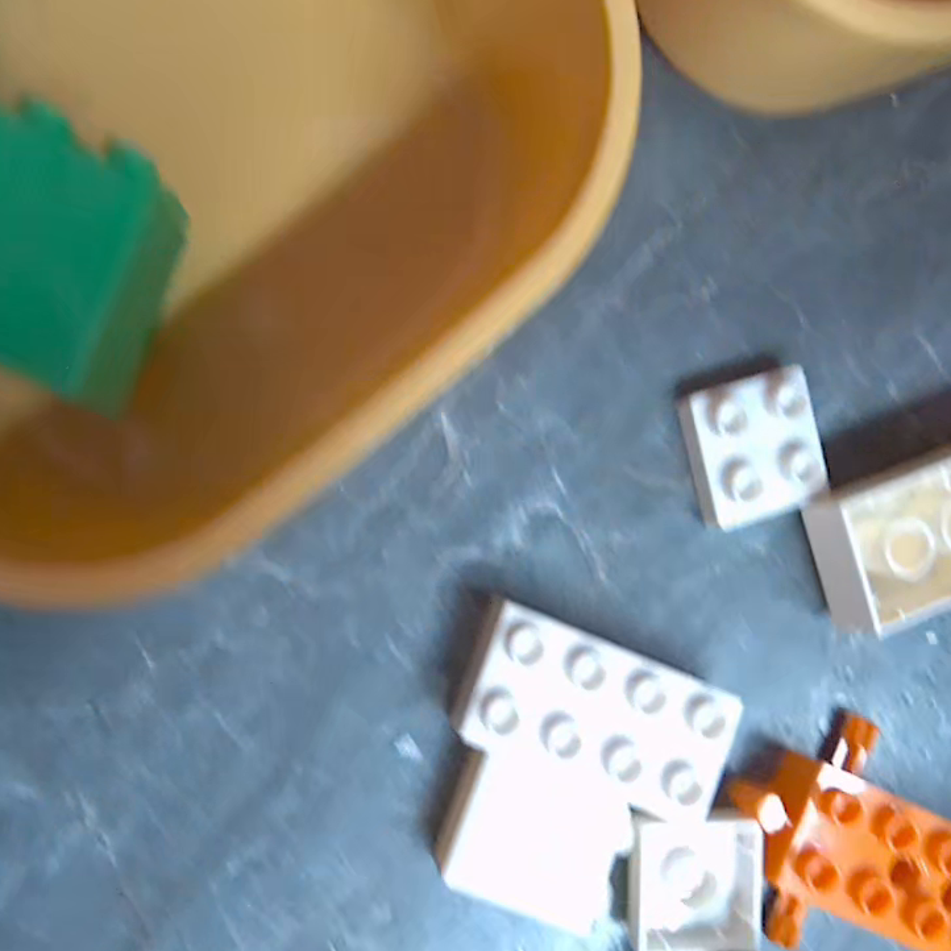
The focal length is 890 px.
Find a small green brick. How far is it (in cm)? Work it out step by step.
Position in the image: (55, 232)
Edge pixels: (6, 366), (95, 153)
Size in pixels = √((95 − 6)² + (366 − 153)²) = 231 px
Real size ≈ 3.8 cm
Depth = focal length × real size / size in pixels = 890 × 3.8 / 231 = 14.6 cm
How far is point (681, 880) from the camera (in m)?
0.223
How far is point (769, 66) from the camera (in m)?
0.197
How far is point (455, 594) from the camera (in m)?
0.225
